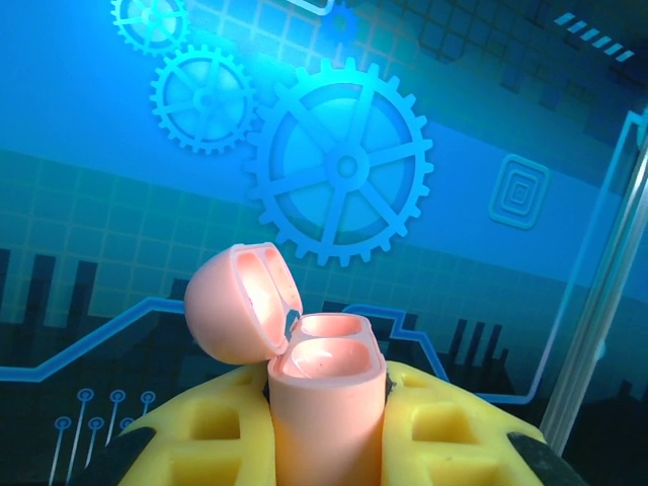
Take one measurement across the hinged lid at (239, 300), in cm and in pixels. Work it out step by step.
Real size ~ 2.0 cm
Edges: (219, 253), (265, 360)
Size in the image = sqrt((265 - 219)**2 + (360 - 253)**2) = 116 px
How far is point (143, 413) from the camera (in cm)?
52.3
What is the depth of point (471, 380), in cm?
73.3
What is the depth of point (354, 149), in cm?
56.1
